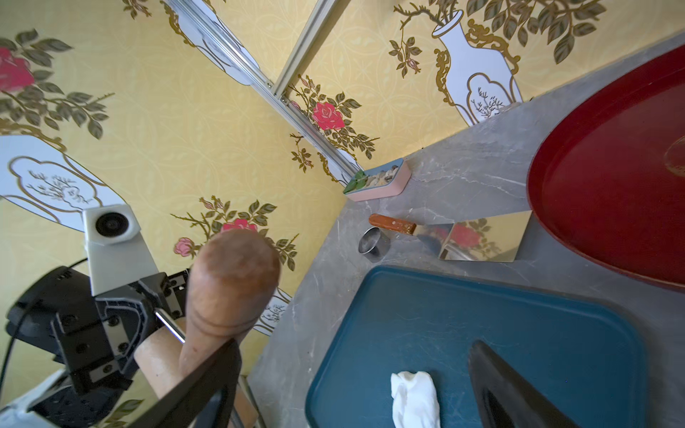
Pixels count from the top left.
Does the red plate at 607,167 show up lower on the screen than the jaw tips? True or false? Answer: false
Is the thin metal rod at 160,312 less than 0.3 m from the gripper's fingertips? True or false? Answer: true
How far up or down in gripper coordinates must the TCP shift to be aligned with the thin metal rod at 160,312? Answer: 0.058 m down
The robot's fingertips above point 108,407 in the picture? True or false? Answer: true
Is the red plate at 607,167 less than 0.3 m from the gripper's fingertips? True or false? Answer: false
